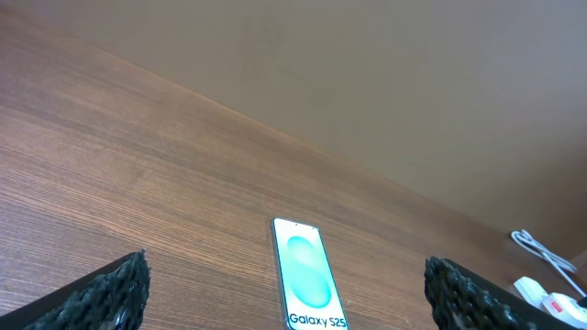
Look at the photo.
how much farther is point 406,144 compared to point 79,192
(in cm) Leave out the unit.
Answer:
37
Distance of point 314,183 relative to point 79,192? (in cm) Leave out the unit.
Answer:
34
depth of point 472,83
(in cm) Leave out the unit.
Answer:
59
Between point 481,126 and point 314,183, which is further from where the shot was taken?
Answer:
point 481,126
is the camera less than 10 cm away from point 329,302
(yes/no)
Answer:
no
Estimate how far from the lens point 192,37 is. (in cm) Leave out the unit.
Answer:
53
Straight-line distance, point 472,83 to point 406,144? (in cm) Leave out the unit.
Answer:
17
